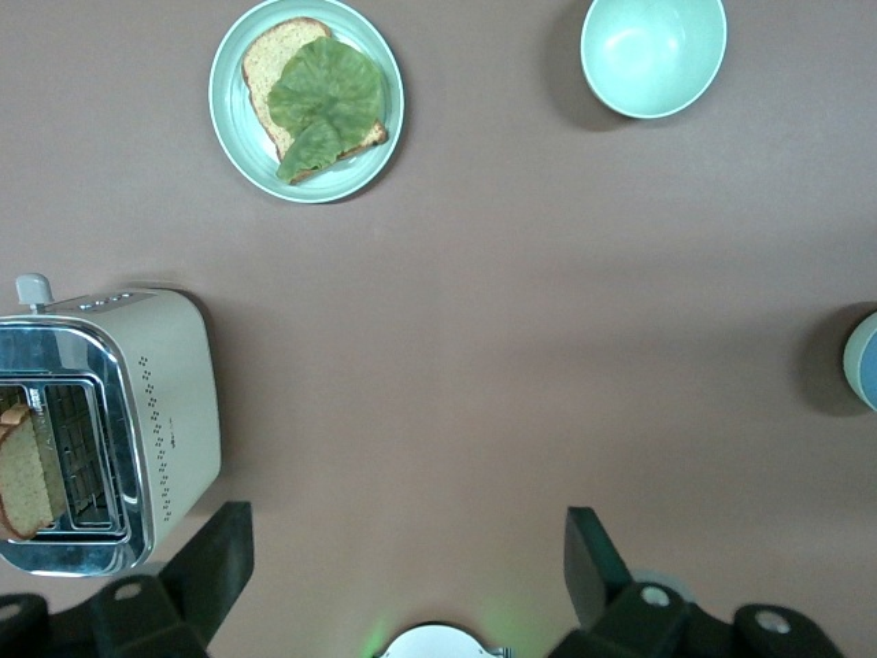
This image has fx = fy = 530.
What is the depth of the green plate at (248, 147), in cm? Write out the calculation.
True size ≈ 19.7 cm
Opposite edges: (210, 101), (403, 101)
Size in the image = 403 - 210 = 193 px
Distance = focal length × true size / size in the image = 530 × 19.7 / 193 = 54.1 cm
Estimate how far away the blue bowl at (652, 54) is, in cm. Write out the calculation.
True size ≈ 13.0 cm
Opposite edges: (581, 59), (721, 59)
Size in the image = 721 - 581 = 140 px
Distance = focal length × true size / size in the image = 530 × 13.0 / 140 = 49.2 cm
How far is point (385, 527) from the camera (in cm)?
67.6
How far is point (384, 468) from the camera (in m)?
0.657
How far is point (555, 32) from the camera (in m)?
0.537
